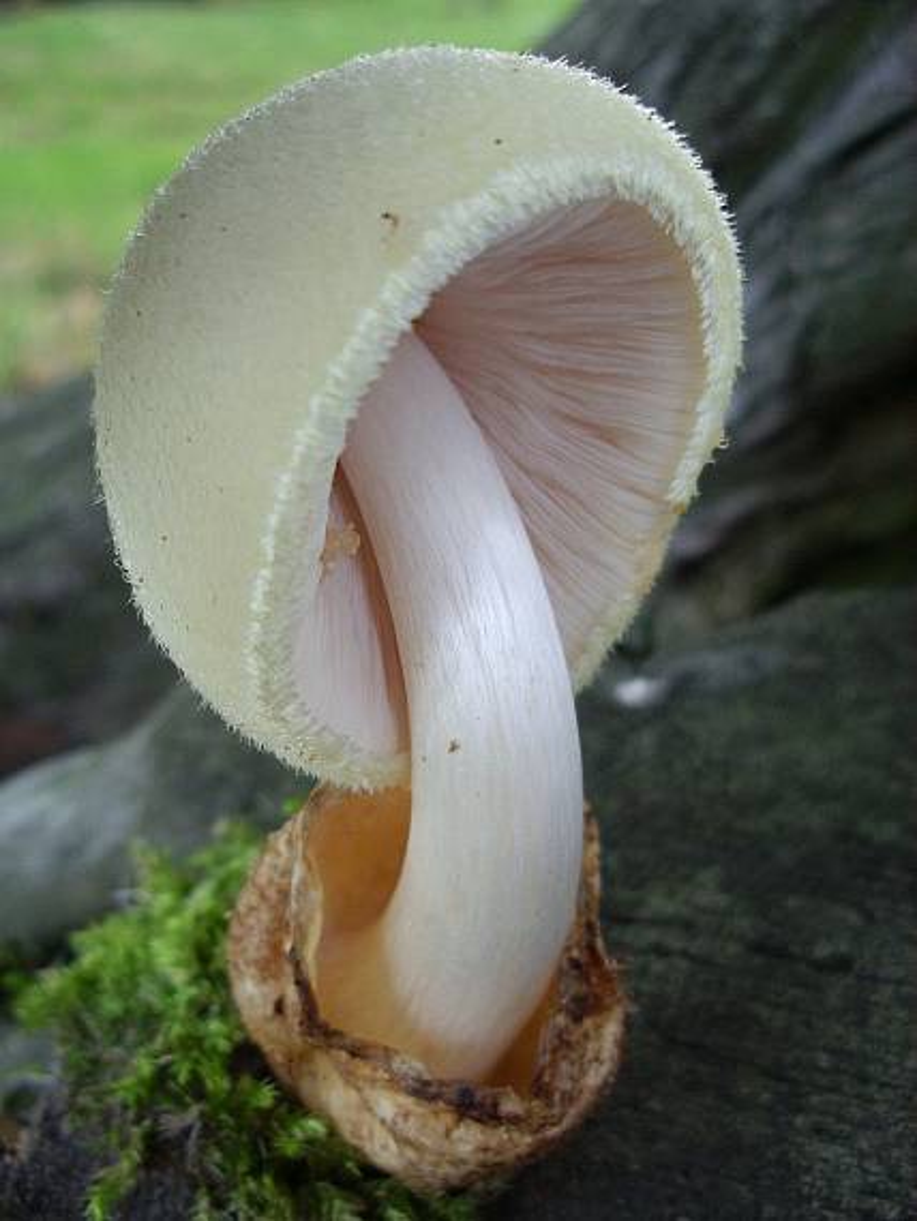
1. Estimate depth: the mushroom stem at column 459, row 744. A rough figure will do.
30 cm
2. Which one's nearer, the cup-shaped volva base at column 376, row 1076 or the mushroom cap at column 326, row 324?
The mushroom cap
3. Find the depth of the mushroom at column 421, row 553. A rough figure will do.
30 cm
4. I'm wondering how far the mushroom cap at column 326, row 324 is from pixel column 528, row 425. A rough figure will do.
8 cm
5. Say how far the mushroom stem at column 459, row 744 is from the cup-shaped volva base at column 376, row 1076. A rough figure will do.
5 cm
6. Can you tell how far pixel column 144, row 502 is from the camera? A rough figure will do.
28 cm
7. If I'm looking through this camera, how far away is pixel column 264, row 650? A rough figure will do.
27 cm
8. Order pixel column 528, row 425 and pixel column 221, row 324 by distance to the camera: which is closest?
Pixel column 221, row 324
